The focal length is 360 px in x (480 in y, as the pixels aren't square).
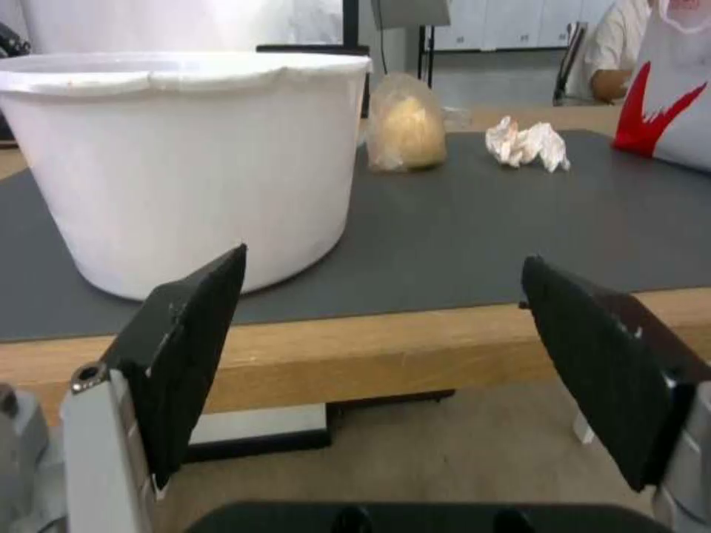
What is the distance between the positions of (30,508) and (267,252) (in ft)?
0.47

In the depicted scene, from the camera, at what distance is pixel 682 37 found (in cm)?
37.7

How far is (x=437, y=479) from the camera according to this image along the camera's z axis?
3.371ft

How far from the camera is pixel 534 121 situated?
67.8 centimetres

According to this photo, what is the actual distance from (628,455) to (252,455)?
3.794 feet

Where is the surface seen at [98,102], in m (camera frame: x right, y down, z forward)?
(-0.108, -0.052, 0.150)

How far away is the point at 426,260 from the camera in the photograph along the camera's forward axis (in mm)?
251

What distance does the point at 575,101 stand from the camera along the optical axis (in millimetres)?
2065

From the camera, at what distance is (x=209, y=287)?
0.332 feet

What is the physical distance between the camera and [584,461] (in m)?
1.08

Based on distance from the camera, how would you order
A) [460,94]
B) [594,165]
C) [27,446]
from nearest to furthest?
[27,446]
[594,165]
[460,94]

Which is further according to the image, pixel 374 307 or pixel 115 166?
pixel 374 307

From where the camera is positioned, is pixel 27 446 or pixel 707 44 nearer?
pixel 27 446

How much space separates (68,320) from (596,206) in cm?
40.8

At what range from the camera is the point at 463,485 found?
101.2 cm

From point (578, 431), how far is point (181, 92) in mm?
1363

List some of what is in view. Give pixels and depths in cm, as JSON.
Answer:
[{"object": "bowl wall", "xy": [186, 163], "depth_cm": 16.7}]

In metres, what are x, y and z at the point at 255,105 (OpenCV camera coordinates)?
(-0.046, -0.056, 0.166)
